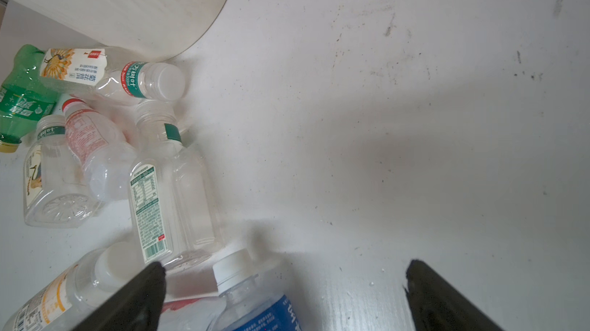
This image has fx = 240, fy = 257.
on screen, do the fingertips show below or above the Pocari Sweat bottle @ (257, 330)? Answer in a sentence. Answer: In the picture, the fingertips are above the Pocari Sweat bottle @ (257, 330).
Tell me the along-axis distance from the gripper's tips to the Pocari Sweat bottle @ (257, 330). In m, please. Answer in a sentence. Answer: The fingertips would draw level with the Pocari Sweat bottle @ (257, 330) after a forward move of 0.026 m.
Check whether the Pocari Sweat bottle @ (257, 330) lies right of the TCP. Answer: nope
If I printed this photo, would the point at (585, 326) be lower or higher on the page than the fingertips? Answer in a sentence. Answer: In the photo, the point at (585, 326) appears lower than the fingertips.
